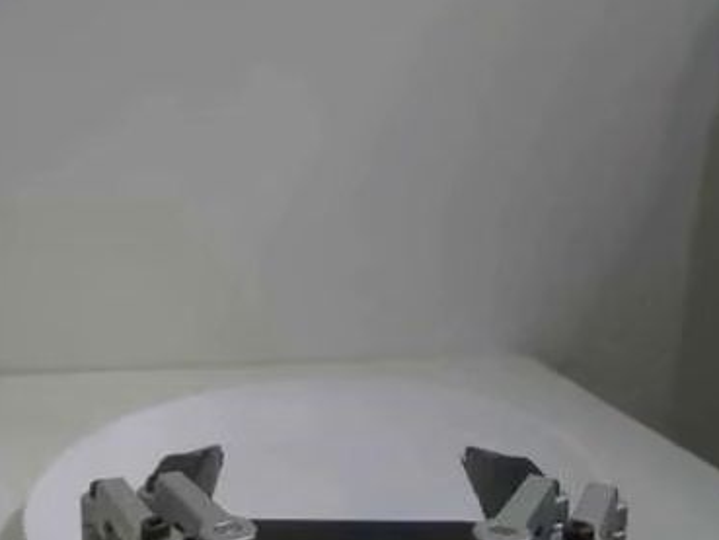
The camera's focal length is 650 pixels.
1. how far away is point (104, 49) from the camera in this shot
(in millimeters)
About 640 millimeters.
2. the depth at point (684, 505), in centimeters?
About 38.7 centimeters.
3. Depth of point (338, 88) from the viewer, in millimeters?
About 677 millimeters.
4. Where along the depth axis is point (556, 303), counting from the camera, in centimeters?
About 74.4 centimeters.
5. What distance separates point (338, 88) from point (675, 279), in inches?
About 17.3 inches.
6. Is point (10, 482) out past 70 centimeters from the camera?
No.
